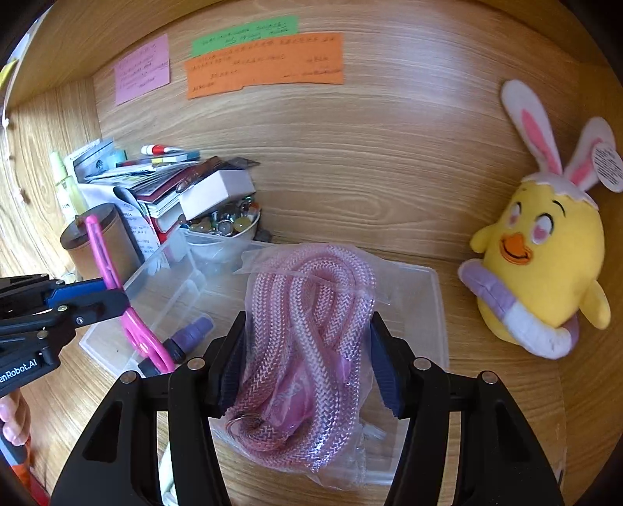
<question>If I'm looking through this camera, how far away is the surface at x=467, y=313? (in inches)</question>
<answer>9.0</answer>
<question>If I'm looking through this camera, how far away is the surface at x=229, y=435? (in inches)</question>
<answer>3.3</answer>
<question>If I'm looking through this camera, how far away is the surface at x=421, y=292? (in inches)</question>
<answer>7.7</answer>
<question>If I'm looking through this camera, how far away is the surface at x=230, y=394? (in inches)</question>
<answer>2.9</answer>
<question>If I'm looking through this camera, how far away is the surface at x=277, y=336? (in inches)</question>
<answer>4.0</answer>
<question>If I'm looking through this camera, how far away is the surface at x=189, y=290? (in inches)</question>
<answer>10.1</answer>
